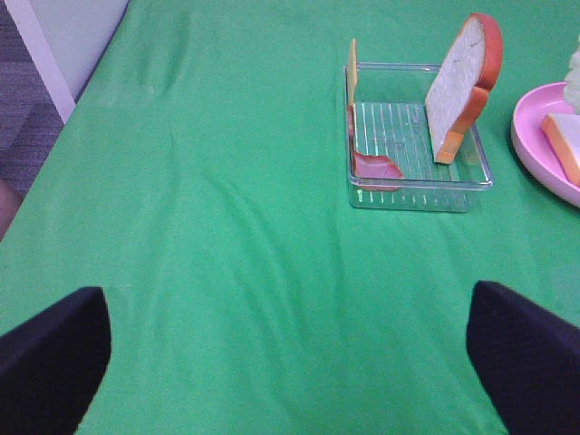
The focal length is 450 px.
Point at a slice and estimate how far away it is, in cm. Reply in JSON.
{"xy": [456, 100], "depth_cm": 46.0}
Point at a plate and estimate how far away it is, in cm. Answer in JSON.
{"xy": [542, 100], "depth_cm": 54.5}
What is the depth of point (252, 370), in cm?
35.3
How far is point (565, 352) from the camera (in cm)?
8.4
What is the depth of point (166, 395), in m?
0.341
